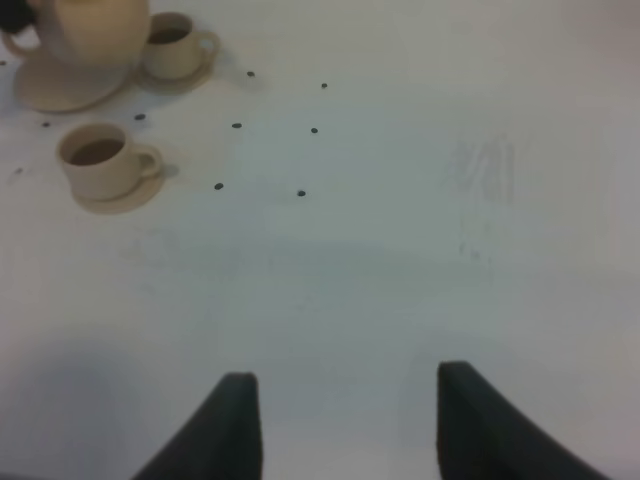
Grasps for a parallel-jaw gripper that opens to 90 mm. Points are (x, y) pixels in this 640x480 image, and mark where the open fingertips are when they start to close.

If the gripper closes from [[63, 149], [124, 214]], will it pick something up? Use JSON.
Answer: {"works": true}

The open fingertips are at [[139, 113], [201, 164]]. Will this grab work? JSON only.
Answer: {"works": false, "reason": "misses"}

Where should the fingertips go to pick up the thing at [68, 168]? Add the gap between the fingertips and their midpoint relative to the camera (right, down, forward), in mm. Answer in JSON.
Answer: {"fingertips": [[45, 184], [146, 138]], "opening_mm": 81, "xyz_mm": [-171, -61, 466]}

